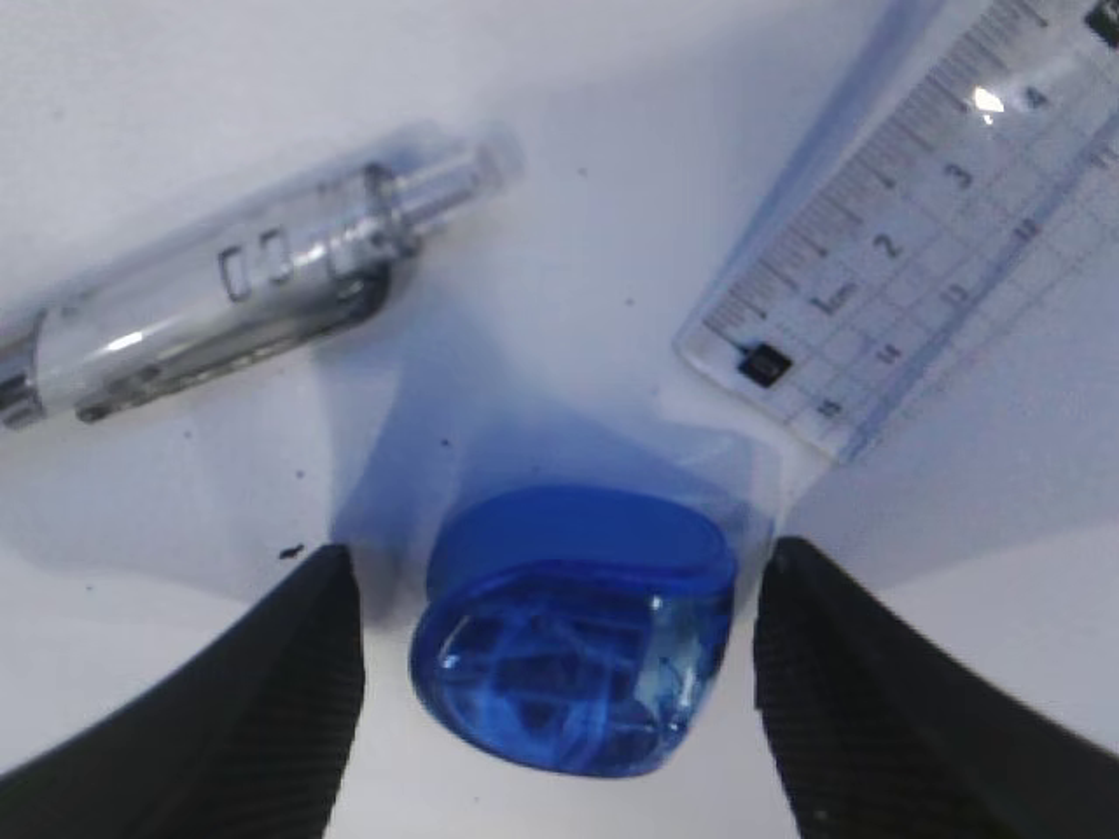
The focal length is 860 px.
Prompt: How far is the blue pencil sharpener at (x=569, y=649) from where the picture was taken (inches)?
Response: Around 4.2 inches

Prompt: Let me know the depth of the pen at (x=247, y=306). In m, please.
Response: Around 0.093 metres

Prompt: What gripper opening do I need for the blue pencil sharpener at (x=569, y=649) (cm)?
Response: Around 4.0 centimetres

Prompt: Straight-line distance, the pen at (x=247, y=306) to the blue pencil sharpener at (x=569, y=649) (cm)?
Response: Around 5.5 centimetres

